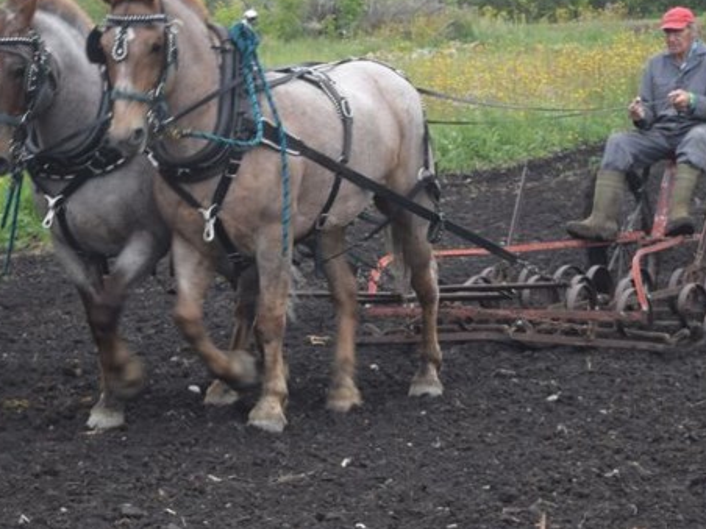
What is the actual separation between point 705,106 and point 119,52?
3876mm

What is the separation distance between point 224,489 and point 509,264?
4054 millimetres

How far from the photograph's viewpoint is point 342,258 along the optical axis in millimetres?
9106

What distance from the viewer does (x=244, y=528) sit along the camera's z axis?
682 centimetres

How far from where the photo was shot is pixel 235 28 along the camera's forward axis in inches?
327

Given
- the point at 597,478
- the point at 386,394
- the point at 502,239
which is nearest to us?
the point at 597,478

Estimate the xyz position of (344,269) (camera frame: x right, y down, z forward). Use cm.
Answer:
(-4, 2, 909)

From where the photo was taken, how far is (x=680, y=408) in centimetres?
845

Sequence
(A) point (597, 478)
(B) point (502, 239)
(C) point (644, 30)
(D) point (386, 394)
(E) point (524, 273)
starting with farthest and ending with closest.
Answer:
1. (C) point (644, 30)
2. (B) point (502, 239)
3. (E) point (524, 273)
4. (D) point (386, 394)
5. (A) point (597, 478)

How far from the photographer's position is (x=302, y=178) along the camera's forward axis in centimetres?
847

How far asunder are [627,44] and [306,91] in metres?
19.7

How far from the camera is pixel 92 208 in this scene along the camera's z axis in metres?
8.20

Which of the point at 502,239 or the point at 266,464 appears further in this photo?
the point at 502,239

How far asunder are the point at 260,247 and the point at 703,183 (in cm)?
738

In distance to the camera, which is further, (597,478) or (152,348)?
(152,348)

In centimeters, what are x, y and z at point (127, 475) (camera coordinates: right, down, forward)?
(-94, 87, 755)

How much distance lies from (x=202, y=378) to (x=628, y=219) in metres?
2.85

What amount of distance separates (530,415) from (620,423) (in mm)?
448

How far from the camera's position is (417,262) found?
9362 mm

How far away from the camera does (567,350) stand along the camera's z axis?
9812mm

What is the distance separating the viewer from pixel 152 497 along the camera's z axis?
7222 mm

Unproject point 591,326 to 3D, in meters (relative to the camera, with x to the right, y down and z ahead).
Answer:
(1.26, 0.33, 9.61)

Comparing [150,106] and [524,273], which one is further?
[524,273]
